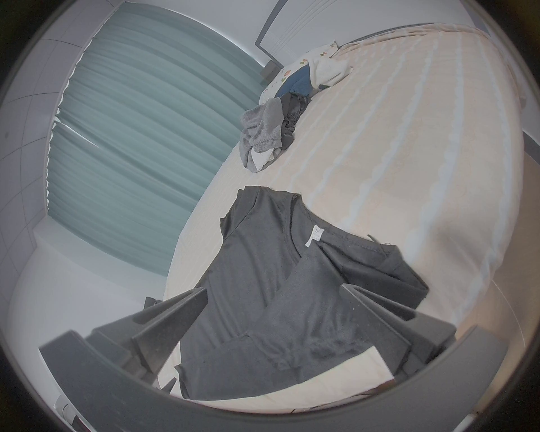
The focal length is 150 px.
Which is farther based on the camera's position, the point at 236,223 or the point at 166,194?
the point at 166,194

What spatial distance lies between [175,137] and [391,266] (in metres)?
1.76

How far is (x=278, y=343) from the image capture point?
0.14m

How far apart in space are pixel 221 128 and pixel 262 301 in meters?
1.59

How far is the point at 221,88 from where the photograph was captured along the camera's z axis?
1094 mm

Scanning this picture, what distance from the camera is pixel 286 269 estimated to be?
20.3cm

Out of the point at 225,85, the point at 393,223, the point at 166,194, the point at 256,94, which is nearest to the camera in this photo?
the point at 393,223

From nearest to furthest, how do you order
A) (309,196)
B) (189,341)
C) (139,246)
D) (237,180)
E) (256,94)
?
(309,196), (189,341), (237,180), (256,94), (139,246)

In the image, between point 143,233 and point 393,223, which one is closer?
point 393,223

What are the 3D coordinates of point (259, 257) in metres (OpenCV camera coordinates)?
(-0.018, 0.076, 0.259)

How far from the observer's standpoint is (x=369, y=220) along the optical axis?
143mm

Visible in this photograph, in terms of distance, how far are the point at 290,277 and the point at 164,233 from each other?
2162 mm

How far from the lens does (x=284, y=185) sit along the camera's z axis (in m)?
0.31

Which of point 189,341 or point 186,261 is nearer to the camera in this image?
point 189,341

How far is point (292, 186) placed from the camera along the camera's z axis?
286mm

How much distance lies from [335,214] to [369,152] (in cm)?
10.8

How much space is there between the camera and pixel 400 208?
4.72 inches

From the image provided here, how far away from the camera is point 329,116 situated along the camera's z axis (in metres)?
0.30

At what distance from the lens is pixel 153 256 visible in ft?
6.10

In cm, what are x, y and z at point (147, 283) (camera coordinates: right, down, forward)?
(-201.1, 111.2, 182.1)

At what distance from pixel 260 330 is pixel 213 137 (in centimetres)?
162.8

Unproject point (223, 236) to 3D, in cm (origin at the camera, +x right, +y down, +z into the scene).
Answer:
(-13.3, 6.0, 41.1)

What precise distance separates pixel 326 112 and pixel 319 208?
0.29 m
